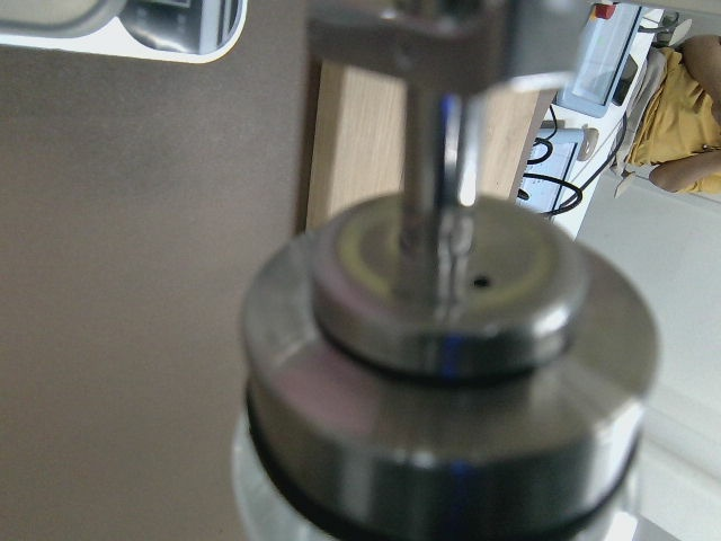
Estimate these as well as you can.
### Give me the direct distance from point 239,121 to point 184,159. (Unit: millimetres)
32 millimetres

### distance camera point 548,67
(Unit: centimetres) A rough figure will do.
9 centimetres

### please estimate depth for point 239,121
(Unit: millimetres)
237 millimetres

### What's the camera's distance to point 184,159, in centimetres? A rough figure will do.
22 centimetres

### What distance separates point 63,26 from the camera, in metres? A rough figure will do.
0.14 metres

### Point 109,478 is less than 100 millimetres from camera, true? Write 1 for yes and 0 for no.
0

